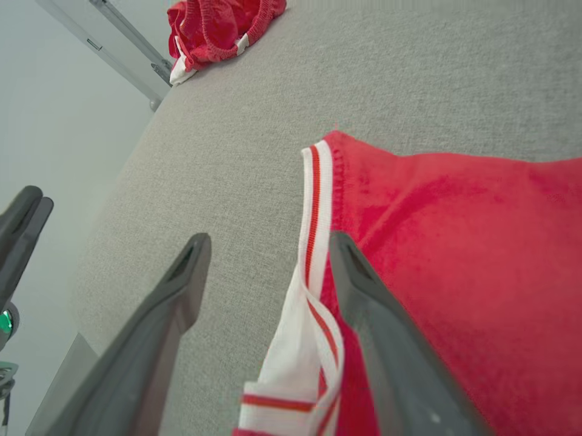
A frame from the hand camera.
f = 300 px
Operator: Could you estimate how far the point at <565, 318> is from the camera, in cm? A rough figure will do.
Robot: It's 11 centimetres away.
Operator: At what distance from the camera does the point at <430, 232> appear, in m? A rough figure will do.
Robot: The camera is 0.14 metres from the point at <430, 232>.
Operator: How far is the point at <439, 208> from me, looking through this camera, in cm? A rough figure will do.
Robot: Around 14 centimetres.
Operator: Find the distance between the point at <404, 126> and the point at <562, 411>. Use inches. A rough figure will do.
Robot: Best guess: 6 inches.
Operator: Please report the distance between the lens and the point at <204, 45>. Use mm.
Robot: Looks like 390 millimetres.
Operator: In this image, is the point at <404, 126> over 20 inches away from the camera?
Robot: no
